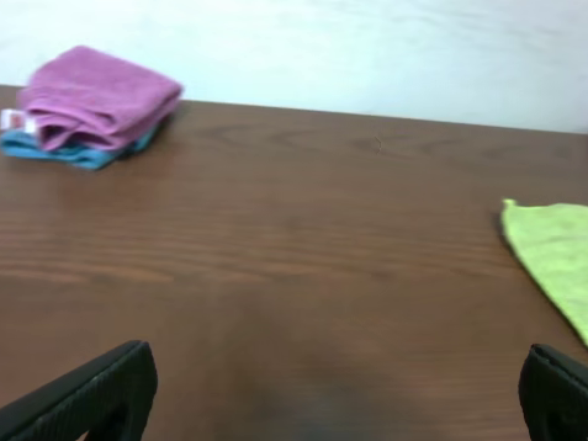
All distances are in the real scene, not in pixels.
Q: What's the straight distance from the point at (1,295) over to the point at (497,312)?
A: 37.6cm.
Q: Find the distance between the point at (168,327) and the point at (310,43).
A: 45.6cm.
Q: How far from the camera would you say the point at (99,375) is?
A: 7.9cm.
Q: I want to know how far the point at (139,208) is from the camera.
A: 38.8cm.
